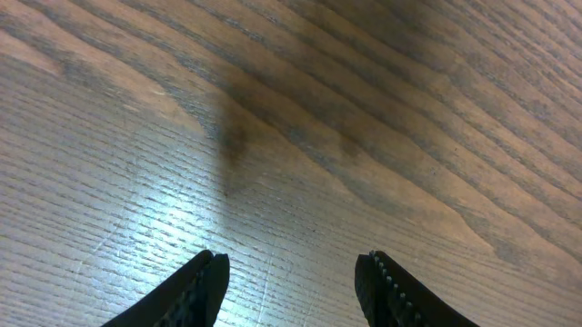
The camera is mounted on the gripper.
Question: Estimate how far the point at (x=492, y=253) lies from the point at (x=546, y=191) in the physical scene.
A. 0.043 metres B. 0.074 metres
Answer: A

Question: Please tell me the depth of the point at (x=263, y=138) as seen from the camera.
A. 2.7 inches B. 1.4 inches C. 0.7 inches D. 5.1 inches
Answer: D

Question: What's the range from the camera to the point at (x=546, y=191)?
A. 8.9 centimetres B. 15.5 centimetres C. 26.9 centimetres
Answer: B

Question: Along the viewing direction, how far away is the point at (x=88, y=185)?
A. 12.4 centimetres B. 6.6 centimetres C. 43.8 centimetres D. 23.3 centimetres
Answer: A

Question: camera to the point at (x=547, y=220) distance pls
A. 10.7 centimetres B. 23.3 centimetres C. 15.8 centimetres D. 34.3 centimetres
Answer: C

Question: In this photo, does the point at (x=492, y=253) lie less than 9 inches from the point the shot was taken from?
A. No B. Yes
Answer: B

